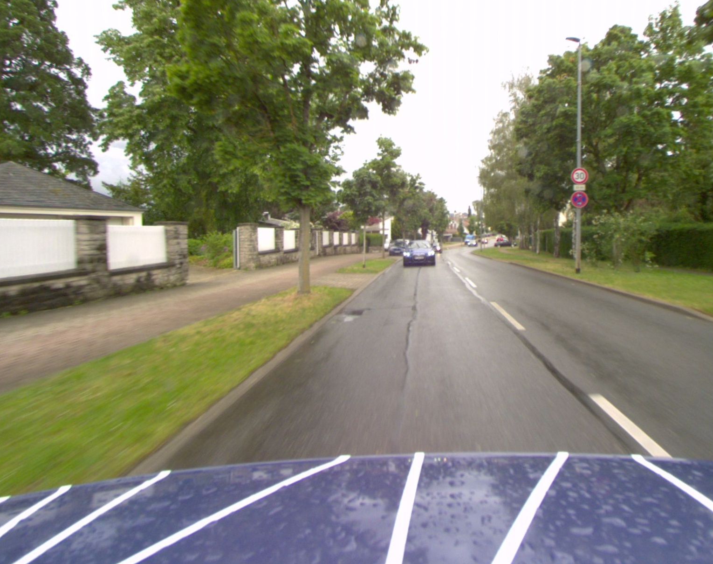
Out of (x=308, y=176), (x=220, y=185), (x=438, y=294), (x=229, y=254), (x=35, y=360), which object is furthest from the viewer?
(x=220, y=185)

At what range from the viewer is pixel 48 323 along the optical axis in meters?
8.70

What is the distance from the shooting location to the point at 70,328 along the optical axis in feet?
26.7

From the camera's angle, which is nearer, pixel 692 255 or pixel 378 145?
pixel 692 255

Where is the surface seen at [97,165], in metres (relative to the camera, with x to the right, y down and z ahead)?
(-18.08, -8.47, 32.87)

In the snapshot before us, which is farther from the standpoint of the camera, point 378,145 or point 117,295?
point 378,145

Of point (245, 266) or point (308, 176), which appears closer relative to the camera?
point (308, 176)

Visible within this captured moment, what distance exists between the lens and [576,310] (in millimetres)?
8880

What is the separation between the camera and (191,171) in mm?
27581

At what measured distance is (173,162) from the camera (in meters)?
26.9

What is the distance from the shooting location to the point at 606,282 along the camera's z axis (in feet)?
43.6

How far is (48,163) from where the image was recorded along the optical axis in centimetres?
2990

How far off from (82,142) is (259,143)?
1015 inches

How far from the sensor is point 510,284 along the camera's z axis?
46.5 feet

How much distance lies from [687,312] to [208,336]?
882 cm

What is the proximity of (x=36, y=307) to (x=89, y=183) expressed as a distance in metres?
28.7

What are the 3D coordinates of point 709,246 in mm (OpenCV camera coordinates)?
(16783, -1603, 17687)

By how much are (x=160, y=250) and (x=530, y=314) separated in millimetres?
10326

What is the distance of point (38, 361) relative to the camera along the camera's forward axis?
6.15 m

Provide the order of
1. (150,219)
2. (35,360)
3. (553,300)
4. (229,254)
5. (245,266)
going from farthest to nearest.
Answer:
(150,219) > (229,254) > (245,266) > (553,300) > (35,360)

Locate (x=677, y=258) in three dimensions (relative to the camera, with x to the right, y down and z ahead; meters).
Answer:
(17.22, -1.18, 20.31)

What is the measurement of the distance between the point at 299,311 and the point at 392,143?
23.0 meters

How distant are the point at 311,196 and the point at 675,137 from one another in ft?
51.6
